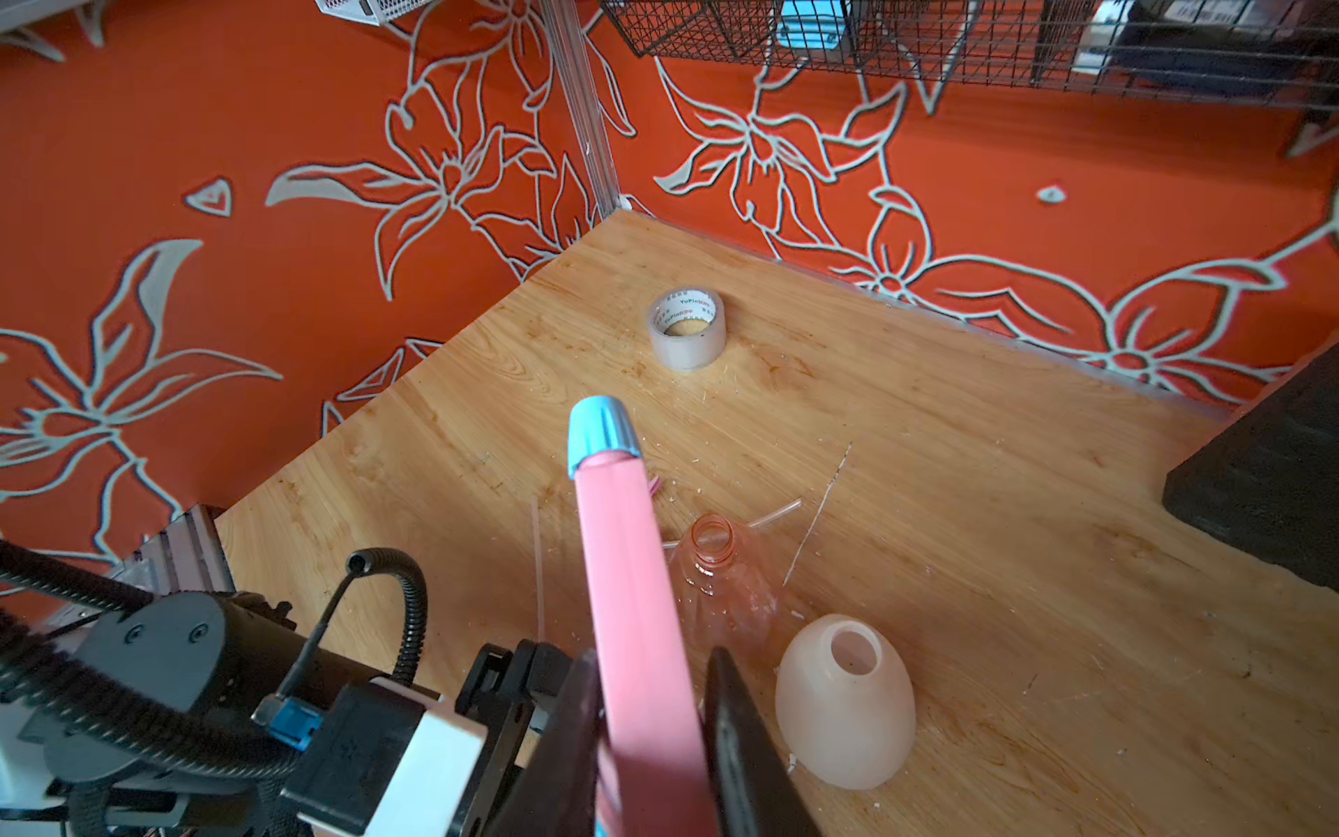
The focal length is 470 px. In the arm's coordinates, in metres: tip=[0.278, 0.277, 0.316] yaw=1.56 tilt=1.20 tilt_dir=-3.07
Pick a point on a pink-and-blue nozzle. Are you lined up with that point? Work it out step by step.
Pink-and-blue nozzle: at (622, 552)
Going straight down, the gripper lands at: (658, 675)
Error right in the image ≈ -0.003 m
Error up in the image ≈ 0.014 m
Image right, in the arm's axes = (cos(yaw), sin(yaw)) = (cos(1.56), sin(1.56)) = (0.011, 1.000)
Image up, in the arm's axes = (-sin(yaw), cos(yaw)) = (-1.000, 0.011)
Move = error right * image right + error up * image up = -0.003 * (0.011, 1.000) + 0.014 * (-1.000, 0.011) = (-0.014, -0.003) m
New position = tip + move = (0.278, 0.277) + (-0.014, -0.003) = (0.264, 0.274) m
Distance to move = sqrt((-0.014)^2 + (-0.003)^2) = 0.014 m
Lined up (within 0.02 m)? 0.014 < 0.02, so yes
